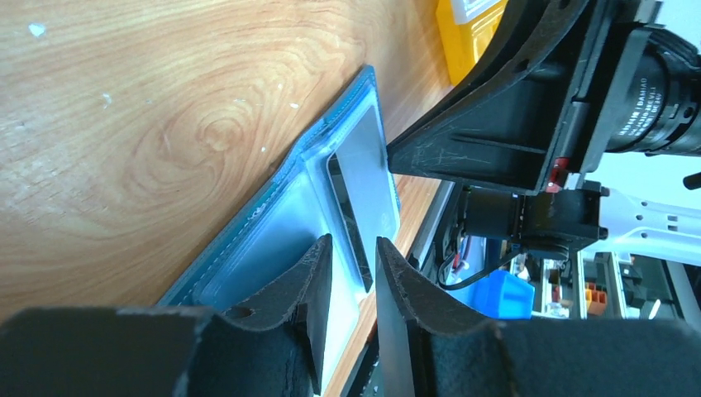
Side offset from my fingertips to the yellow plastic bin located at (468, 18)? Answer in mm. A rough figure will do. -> right by 80
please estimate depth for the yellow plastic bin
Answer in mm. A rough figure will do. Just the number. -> 253
